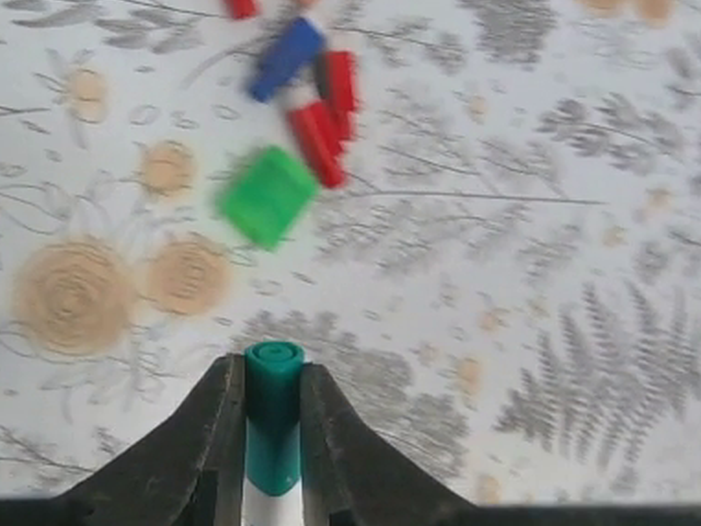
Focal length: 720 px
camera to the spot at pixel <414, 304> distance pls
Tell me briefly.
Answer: Close to 0.313 meters.
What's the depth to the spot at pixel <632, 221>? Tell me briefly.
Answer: Depth: 0.385 meters.
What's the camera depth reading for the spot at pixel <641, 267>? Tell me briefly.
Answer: Around 0.392 meters.
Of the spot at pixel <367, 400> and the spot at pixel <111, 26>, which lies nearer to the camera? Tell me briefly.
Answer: The closer one is the spot at pixel <111, 26>.
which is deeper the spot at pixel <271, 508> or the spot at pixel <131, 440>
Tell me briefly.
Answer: I think the spot at pixel <131, 440>.
